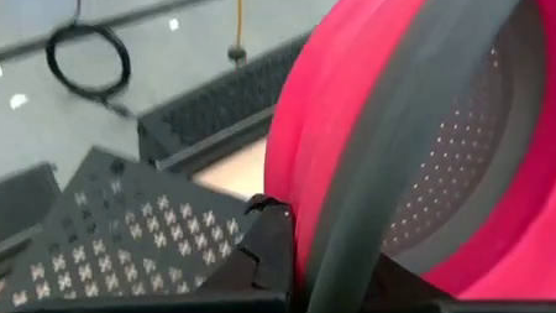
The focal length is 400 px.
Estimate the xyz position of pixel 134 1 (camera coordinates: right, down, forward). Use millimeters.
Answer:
(-658, -704, 1758)

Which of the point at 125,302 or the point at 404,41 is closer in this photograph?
the point at 125,302

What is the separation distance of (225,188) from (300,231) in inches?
13.86

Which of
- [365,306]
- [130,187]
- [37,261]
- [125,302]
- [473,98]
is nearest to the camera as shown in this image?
[125,302]

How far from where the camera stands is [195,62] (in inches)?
64.24

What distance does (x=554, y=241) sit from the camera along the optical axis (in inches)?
7.09

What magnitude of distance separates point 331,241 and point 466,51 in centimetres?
3.6

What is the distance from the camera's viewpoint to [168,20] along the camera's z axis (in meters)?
1.74

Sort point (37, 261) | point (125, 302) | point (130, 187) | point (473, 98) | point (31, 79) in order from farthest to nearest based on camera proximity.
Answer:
point (31, 79), point (130, 187), point (37, 261), point (473, 98), point (125, 302)

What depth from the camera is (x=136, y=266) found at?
0.745 ft

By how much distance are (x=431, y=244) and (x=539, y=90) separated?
0.08 meters

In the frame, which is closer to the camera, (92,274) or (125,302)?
(125,302)

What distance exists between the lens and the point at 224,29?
179.2 cm

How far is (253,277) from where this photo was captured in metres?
0.07

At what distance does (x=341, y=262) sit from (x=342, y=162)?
1.7cm

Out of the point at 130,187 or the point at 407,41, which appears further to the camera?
the point at 130,187

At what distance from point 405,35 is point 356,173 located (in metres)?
0.02

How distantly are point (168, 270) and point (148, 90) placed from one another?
1.37 m

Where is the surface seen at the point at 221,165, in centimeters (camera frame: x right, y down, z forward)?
(-6.3, 0.9, 43.8)

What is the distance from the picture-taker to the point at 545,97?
0.586ft

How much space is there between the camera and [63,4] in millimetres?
1649

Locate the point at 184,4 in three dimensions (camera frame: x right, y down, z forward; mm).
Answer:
(-440, -713, 1826)

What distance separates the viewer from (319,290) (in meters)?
0.07
